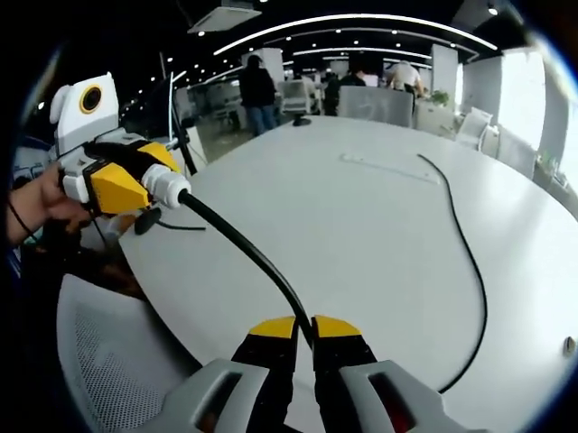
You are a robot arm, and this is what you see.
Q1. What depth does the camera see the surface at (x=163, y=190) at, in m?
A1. 0.082 meters

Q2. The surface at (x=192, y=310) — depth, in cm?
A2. 23.7 centimeters

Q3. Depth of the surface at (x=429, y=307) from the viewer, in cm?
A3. 20.0 centimeters

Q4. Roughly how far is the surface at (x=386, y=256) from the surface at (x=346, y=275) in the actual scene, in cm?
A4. 7.5 centimeters

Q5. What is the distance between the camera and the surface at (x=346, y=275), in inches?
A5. 10.3 inches

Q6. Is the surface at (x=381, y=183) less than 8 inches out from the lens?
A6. no

